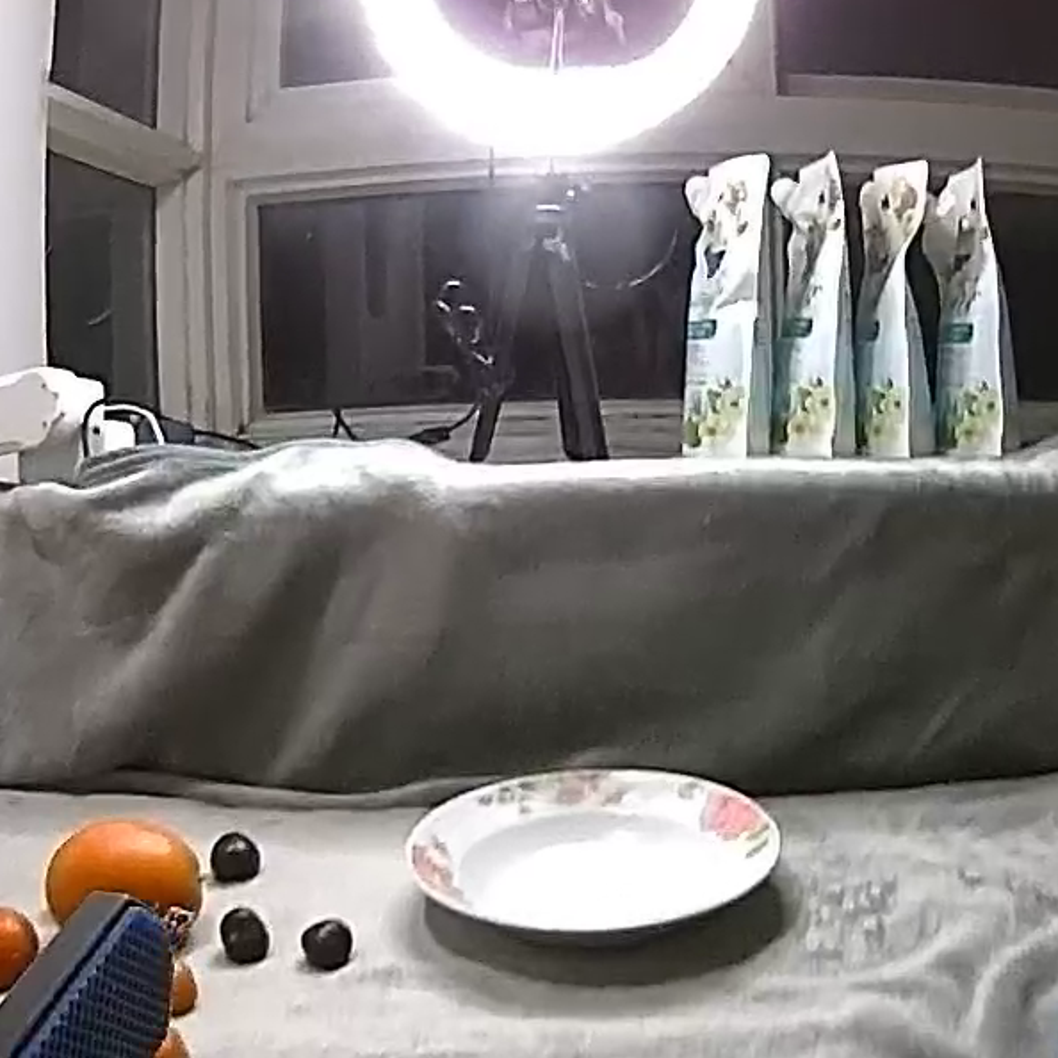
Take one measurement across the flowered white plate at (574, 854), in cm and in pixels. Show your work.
Real size ≈ 17.9 cm
Opposite edges: (406, 854), (777, 854)
Size in the image = 777 - 406 = 371 px
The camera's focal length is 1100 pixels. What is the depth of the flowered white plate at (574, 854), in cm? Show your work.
Depth = focal length * real size / size in the image = 1100 * 17.9 / 371 = 53.1 cm
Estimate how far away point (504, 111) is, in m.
0.68
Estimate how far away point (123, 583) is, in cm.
62.6
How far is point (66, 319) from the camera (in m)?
1.13
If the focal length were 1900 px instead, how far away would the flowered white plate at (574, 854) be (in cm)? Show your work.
Depth = focal length * real size / size in the image = 1900 * 17.9 / 371 = 91.7 cm
